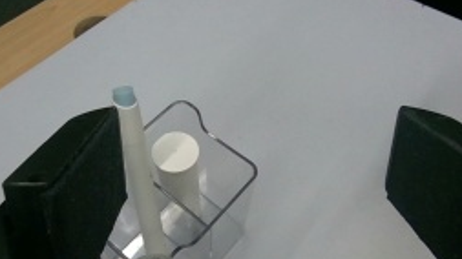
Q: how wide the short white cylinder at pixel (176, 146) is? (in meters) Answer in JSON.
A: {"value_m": 0.023}
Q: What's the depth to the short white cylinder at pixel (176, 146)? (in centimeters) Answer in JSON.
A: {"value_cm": 23.0}
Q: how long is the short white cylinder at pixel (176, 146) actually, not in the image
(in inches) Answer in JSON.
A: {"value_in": 1.6}
